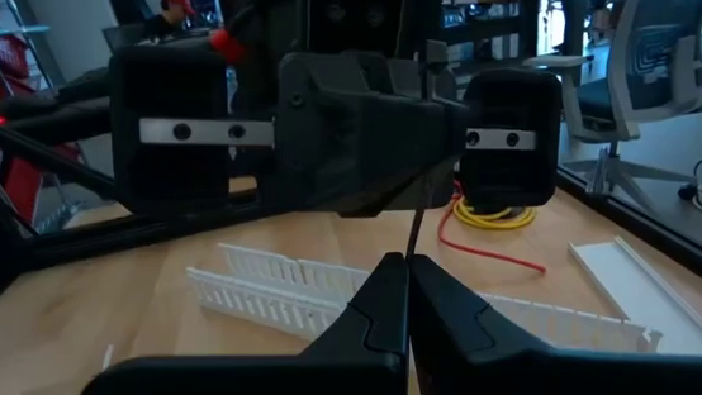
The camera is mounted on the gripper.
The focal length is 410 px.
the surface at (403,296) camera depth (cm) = 7.8
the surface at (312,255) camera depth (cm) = 50.2
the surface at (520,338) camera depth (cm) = 6.0
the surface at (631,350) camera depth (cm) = 29.4
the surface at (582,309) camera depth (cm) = 35.5
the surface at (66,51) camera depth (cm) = 310.9
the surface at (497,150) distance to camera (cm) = 19.9
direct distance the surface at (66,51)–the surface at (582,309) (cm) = 380.1
